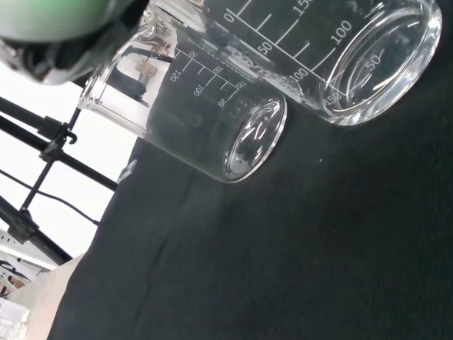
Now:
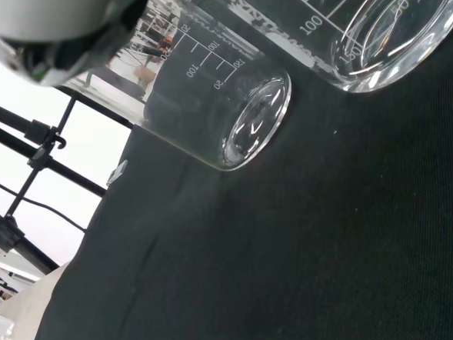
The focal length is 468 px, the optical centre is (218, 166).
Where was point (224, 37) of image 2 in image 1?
[227, 63]
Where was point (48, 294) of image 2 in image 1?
[63, 285]
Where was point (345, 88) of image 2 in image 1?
[331, 121]
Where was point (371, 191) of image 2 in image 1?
[347, 216]
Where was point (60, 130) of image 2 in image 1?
[71, 126]
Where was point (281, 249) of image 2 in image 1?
[273, 260]
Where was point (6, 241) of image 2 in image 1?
[22, 233]
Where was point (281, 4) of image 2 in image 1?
[274, 58]
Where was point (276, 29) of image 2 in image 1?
[270, 75]
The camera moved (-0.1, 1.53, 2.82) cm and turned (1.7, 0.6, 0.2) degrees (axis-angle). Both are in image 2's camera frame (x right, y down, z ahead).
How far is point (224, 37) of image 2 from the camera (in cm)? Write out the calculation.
Same point in image 1: (227, 63)
Lens distortion: small
Corrected for the turn = (227, 63) rotated by (-1.7, -0.6, -0.2) degrees = (222, 77)
Shift in y = 77 - 37 = 40 px
Pixels from centre = 77 - 166 = -89 px
Depth = (focal length * move down - pixels from centre * move ahead) / shift = (468 * 1.53 - (-89) * 2.82) / 40 = (716.04 - (-250.98)) / 40 = 967.02 / 40 = 24.2 cm
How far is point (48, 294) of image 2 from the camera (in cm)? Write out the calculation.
Same point in image 1: (63, 285)
Lens distortion: small
Corrected for the turn = (63, 285) rotated by (-1.7, -0.6, -0.2) degrees = (57, 301)
Shift in x = 57 - 48 = 9 px, too small to triangulate
Depth ~ 52.2 cm
